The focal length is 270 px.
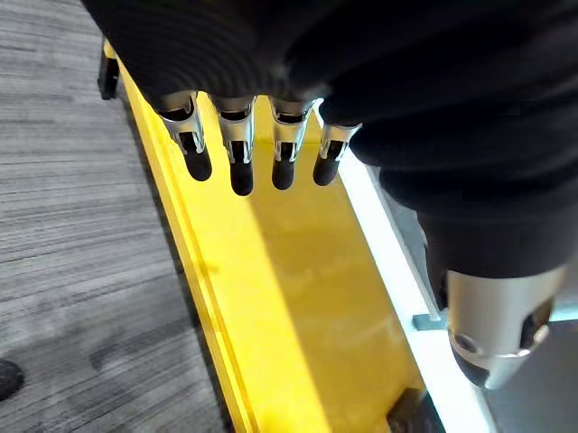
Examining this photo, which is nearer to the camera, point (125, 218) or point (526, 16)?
point (526, 16)

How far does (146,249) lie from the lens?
1.800 ft

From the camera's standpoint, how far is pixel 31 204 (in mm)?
467

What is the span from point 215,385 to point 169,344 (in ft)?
0.41

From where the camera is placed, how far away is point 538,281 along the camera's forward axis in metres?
0.06

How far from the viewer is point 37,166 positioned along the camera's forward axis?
1.597 feet

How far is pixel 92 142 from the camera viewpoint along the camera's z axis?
1.787 feet

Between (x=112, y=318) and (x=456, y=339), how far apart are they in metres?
0.55

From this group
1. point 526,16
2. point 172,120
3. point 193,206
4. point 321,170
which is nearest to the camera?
point 526,16

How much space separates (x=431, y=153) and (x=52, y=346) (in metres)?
0.60

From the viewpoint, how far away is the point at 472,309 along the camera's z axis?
0.08 metres

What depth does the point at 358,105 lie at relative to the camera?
2.38 inches

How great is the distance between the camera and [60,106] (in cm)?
53.4

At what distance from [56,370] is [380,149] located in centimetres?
59.2

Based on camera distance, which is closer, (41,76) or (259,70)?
(259,70)

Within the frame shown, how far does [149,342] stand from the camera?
50.8 cm

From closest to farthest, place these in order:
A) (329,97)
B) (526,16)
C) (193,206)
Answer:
(526,16), (329,97), (193,206)

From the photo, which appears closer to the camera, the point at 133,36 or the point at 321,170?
the point at 133,36

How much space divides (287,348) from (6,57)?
0.75 meters

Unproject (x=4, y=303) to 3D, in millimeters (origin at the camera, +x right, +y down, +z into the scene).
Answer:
(-448, 122, 415)

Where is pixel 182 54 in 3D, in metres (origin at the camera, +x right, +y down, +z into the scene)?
(-0.025, -0.038, 0.061)

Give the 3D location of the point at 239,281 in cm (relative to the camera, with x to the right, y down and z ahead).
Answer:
(-8.2, 8.4, 39.9)

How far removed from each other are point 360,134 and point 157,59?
0.168 feet
